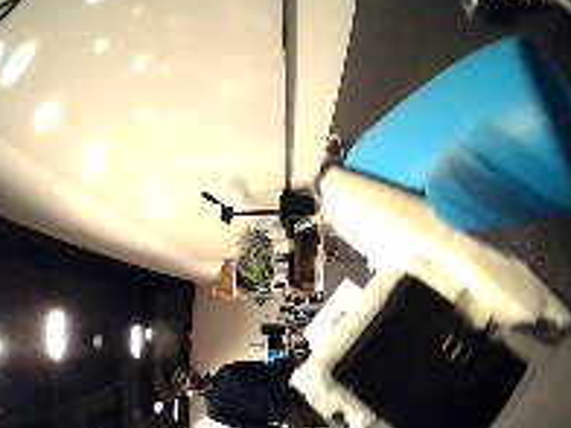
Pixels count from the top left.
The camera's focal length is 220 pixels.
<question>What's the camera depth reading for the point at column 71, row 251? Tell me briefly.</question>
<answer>The depth is 2.53 m.</answer>
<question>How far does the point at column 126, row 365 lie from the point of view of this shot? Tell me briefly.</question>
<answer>Estimated at 3.06 m.</answer>
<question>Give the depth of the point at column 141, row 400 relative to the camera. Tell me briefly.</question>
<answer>Roughly 3.22 m.</answer>
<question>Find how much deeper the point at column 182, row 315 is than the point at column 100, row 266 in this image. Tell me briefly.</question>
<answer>Around 2.27 m, I think.</answer>
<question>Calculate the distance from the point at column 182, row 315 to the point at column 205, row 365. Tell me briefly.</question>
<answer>Around 1.58 m, point to point.</answer>
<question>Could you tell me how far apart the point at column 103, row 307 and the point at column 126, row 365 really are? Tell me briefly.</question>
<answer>approx 1.36 m</answer>
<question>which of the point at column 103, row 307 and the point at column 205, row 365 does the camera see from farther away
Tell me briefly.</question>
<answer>the point at column 205, row 365</answer>
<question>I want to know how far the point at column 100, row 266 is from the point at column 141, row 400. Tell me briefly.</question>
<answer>~3.26 m</answer>
